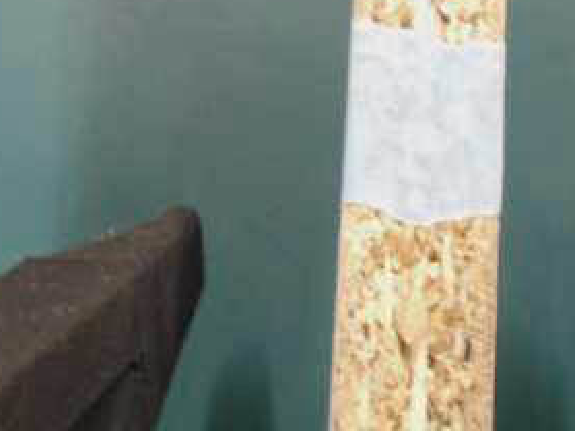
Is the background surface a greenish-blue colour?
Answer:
Yes, the background surface is greenish-blue.
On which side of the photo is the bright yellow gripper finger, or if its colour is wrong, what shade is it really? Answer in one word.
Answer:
Dark
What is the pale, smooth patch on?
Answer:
On the speckled tan strip
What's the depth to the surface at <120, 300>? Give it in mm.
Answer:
118
